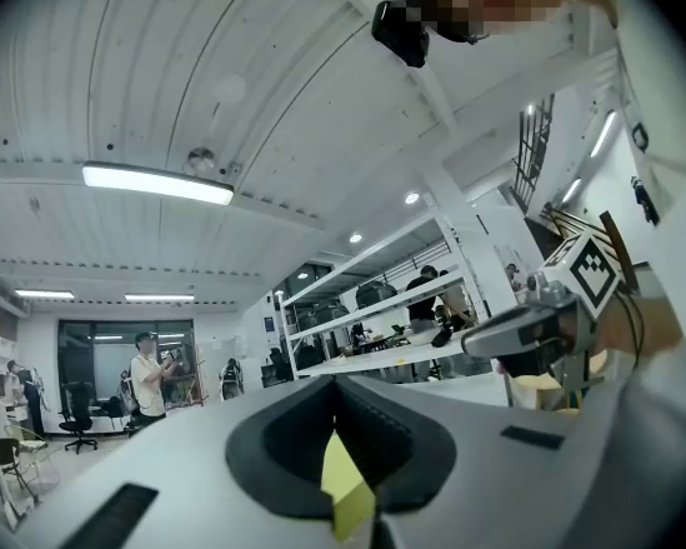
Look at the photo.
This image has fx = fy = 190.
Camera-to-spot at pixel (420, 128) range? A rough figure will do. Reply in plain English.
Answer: 1.6 m from the camera.
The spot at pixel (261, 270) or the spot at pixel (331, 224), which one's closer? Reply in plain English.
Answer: Pretty sure it's the spot at pixel (331, 224).
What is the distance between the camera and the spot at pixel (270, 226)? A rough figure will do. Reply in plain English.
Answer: 2.4 m from the camera.
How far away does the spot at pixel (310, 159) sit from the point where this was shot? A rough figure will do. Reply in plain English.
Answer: The camera is 1.7 m from the spot at pixel (310, 159).
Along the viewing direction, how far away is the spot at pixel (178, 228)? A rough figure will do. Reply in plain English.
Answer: Somewhere near 1.8 m.
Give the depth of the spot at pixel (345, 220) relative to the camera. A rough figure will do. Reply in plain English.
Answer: I'd say 2.4 m.
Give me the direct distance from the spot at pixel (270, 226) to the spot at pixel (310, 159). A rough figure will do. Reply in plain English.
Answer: That's roughly 1.1 m.
